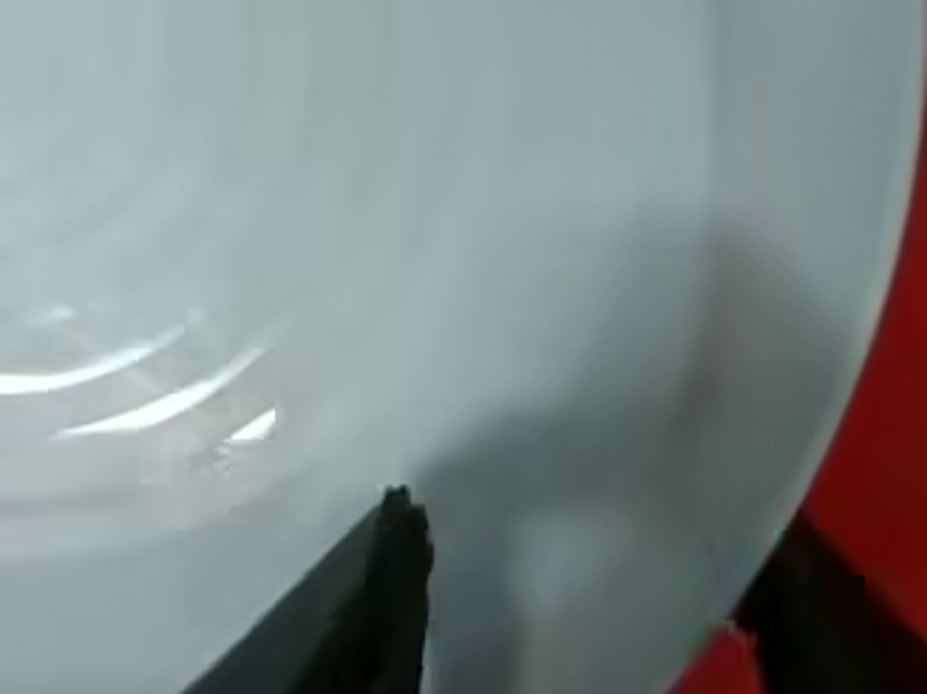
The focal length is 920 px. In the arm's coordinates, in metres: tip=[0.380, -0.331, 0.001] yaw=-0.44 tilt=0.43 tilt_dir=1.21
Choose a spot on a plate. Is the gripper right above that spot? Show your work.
Plate: pixel (256, 86)
Spot straight below the gripper: (587, 534)
Offset right in the image ≈ -0.039 m
Offset up in the image ≈ 0.049 m
Image right, in the arm's axes = (cos(yaw), sin(yaw)) = (cos(-0.44), sin(-0.44)) = (0.905, -0.426)
Image up, in the arm's axes = (-sin(yaw), cos(yaw)) = (0.426, 0.905)
Move = offset right × image right + offset up × image up = -0.039 × (0.905, -0.426) + 0.049 × (0.426, 0.905) = (-0.014, 0.061) m
Target = tip + move = (0.380, -0.331) + (-0.014, 0.061) = (0.366, -0.270) m
Distance to move = √((-0.014)² + 0.061²) = 0.063 m
Lined up (within 0.02 m)? 0.063 ≥ 0.02, so no
